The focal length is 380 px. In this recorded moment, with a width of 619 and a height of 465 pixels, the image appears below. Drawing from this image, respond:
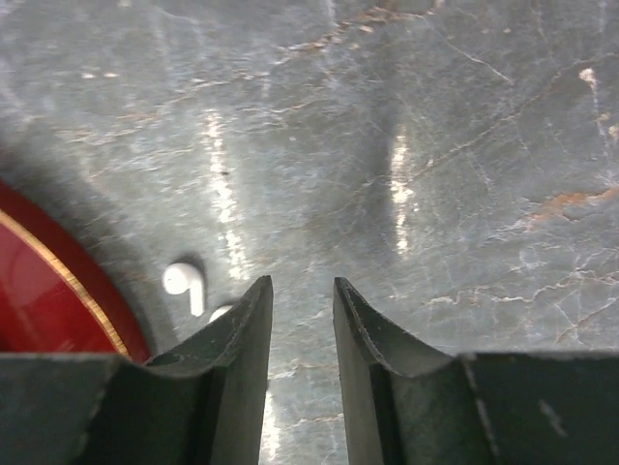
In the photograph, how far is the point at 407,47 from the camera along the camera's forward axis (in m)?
0.14

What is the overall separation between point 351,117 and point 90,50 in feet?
0.37

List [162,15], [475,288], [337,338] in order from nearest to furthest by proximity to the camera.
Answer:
[337,338], [162,15], [475,288]

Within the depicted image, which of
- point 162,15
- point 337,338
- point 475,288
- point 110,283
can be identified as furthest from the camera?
point 110,283

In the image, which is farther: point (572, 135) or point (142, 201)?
point (142, 201)

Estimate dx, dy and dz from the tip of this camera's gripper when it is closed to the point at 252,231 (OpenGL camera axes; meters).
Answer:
(-0.024, 0.022, -0.032)

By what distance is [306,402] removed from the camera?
218 mm

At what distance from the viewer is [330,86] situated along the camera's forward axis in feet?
0.50

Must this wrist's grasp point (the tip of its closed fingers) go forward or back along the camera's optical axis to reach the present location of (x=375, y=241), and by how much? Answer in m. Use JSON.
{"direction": "forward", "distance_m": 0.027}

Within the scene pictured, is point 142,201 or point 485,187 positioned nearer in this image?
point 485,187

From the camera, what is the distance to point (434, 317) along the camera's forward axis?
7.38 inches

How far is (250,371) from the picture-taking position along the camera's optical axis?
9.2 cm

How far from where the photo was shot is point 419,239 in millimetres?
173

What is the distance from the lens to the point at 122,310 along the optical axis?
19.8 cm

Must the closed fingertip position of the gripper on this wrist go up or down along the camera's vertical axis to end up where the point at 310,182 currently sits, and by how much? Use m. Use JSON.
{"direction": "up", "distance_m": 0.043}

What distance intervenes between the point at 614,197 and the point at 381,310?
4.37 inches

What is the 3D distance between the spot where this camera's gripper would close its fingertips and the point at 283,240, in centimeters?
3.8

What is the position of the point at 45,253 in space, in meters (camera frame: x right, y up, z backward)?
(-0.117, -0.009, -0.167)

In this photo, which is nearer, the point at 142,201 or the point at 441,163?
the point at 441,163

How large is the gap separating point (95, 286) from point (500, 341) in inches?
7.99

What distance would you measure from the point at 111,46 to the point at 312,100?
8.8cm

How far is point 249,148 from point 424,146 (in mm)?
75

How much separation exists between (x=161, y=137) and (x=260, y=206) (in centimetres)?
5.4

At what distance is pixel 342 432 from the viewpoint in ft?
0.74

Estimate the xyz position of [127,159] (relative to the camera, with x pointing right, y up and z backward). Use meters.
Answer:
(-0.084, 0.034, -0.175)

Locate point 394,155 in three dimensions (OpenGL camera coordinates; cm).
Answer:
(3.7, 3.3, -16.1)

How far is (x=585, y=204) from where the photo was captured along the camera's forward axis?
159mm
